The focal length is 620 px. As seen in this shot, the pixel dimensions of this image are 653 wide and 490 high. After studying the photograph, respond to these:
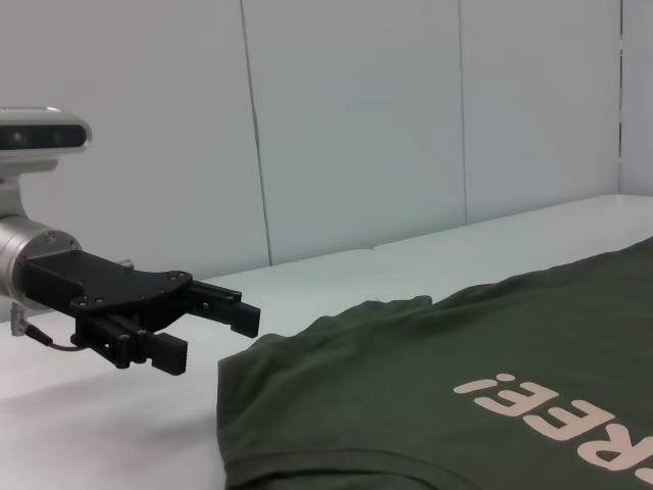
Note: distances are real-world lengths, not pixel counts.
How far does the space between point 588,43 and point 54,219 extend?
97.6 centimetres

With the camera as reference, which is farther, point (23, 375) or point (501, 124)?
point (501, 124)

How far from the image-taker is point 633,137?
122.1cm

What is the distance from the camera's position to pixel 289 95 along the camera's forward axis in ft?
3.00

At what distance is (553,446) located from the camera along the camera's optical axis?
36.9cm

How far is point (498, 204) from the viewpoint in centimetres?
113.5

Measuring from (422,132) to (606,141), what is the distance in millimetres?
440

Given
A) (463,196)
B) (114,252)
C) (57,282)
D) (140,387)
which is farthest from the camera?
(463,196)

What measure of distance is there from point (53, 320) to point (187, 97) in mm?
337

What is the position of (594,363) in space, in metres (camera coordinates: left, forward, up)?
(-0.200, 0.477, -0.090)

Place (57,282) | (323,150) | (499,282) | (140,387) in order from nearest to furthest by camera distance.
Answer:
(57,282) < (140,387) < (499,282) < (323,150)

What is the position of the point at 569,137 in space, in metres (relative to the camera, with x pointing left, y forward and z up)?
(-0.451, 1.186, 0.208)

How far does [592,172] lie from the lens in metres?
1.23

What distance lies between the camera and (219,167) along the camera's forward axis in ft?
2.90

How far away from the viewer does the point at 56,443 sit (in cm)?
43.6

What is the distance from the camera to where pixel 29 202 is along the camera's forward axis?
776 mm

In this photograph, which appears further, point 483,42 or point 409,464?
point 483,42

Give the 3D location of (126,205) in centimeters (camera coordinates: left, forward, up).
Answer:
(27.6, 83.1, 5.5)

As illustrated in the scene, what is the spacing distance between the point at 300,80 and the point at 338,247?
265 mm

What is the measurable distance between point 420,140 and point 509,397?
661 millimetres

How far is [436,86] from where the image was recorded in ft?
3.37

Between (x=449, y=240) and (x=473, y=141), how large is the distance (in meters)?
0.21

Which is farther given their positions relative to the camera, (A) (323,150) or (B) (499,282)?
(A) (323,150)
